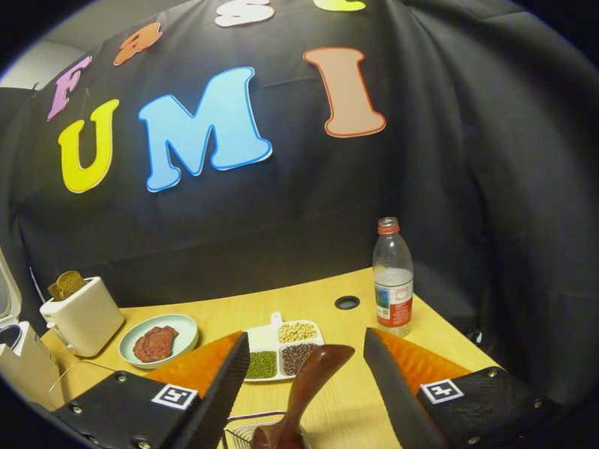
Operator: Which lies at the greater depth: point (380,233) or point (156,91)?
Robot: point (156,91)
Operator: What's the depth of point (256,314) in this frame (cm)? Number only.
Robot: 48.7
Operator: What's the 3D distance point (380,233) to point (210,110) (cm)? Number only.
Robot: 48.6
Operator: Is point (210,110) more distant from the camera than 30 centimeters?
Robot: yes
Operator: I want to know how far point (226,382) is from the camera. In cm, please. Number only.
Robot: 8.6
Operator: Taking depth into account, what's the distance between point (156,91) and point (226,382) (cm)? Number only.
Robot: 72.8
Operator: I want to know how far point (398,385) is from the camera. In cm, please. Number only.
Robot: 7.4
